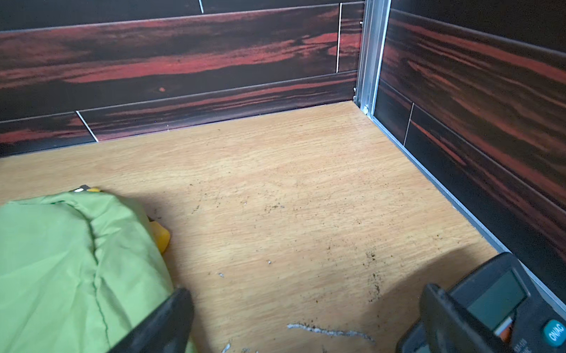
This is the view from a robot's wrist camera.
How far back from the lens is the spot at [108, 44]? 359 mm
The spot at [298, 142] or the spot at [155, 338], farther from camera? The spot at [298, 142]
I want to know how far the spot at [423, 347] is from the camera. 131 mm
